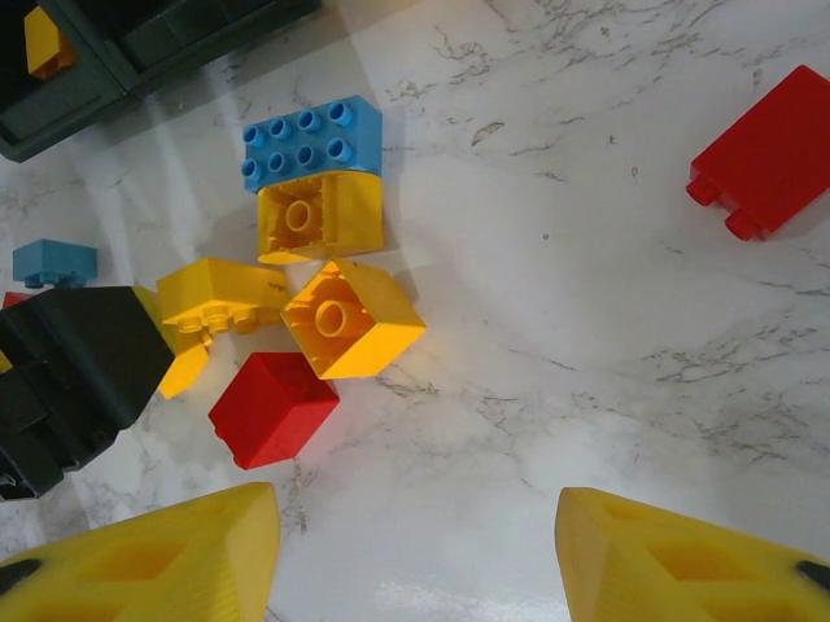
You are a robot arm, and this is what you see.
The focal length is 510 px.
If a hook dragged the red cube @ (274, 408) horizontally until it lined up with the picture's centre, would it move right or left?
A) right
B) left
A
Reading the image line by line, starting at the top like a page of text, which of the red cube @ (274, 408) or the blue eight-stud brick @ (313, 136) comes later?
A) the blue eight-stud brick
B) the red cube
B
